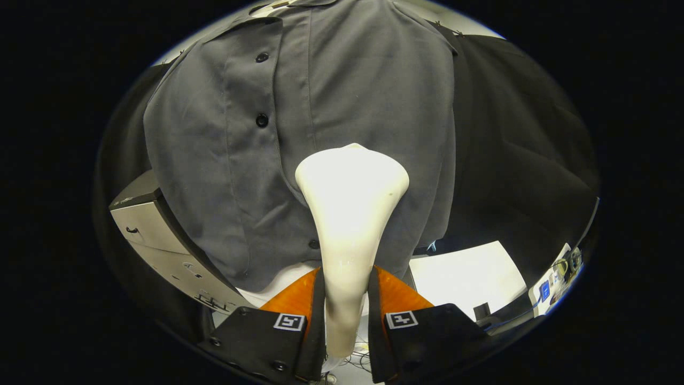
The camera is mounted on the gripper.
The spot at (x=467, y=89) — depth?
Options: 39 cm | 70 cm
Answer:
39 cm
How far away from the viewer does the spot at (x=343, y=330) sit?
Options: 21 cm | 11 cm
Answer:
11 cm
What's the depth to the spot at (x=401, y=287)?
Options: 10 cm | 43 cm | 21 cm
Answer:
10 cm
